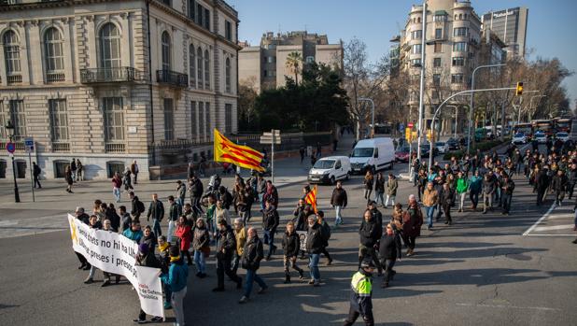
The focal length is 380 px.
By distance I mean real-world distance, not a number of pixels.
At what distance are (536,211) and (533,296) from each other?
983cm

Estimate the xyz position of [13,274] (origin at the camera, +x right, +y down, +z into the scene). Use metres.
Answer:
(-7.11, 2.87, 9.91)

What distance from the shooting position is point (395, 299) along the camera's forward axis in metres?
8.28

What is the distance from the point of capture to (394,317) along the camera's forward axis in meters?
7.50

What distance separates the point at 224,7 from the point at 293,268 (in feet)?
124

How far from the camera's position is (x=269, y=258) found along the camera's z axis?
35.9ft

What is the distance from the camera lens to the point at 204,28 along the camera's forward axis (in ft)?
121

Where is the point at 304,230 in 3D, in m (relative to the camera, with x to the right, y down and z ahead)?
(0.47, 1.94, 11.07)

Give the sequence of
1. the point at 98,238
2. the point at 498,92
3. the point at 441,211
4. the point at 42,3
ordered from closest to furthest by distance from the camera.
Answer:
the point at 98,238 < the point at 441,211 < the point at 42,3 < the point at 498,92

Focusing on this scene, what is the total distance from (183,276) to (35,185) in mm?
25104

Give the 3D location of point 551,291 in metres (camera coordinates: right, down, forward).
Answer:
(5.82, 2.85, 8.48)

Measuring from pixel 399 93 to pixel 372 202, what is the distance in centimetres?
4833

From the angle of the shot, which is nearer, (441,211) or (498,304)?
(498,304)

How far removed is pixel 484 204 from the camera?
53.7 feet

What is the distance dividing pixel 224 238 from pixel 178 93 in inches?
1024

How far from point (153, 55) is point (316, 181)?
15.9m

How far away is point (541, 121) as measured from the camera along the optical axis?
67500 mm

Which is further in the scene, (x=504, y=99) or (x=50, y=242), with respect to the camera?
(x=504, y=99)

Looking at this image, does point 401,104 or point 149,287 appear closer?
point 149,287

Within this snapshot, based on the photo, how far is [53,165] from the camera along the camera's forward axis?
30.1 m

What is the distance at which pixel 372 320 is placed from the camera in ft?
20.2

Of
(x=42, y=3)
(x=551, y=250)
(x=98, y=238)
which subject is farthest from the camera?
(x=42, y=3)

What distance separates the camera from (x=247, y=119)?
6134 centimetres
